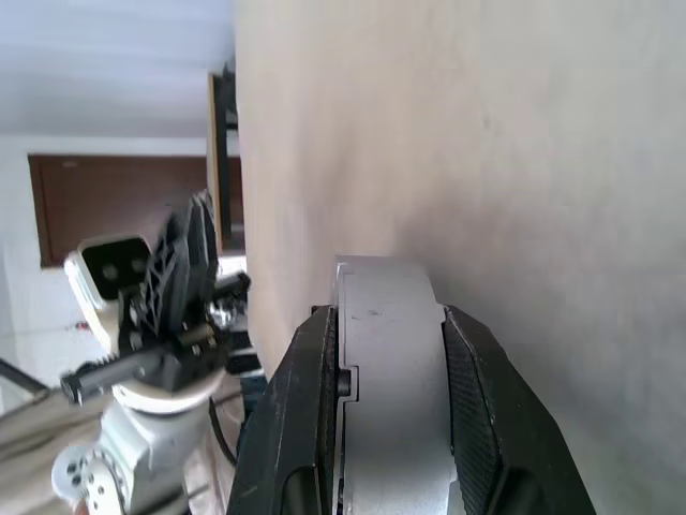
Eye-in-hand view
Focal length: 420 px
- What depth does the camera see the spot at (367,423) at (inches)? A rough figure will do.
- 3 in.
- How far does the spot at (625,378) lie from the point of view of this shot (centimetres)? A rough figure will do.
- 8 cm.
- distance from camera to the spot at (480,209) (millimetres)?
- 118 mm.
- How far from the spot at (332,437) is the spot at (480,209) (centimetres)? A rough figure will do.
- 8 cm.
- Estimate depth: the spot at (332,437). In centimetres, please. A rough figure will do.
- 7 cm.
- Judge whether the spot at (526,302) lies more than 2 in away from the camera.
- Yep.
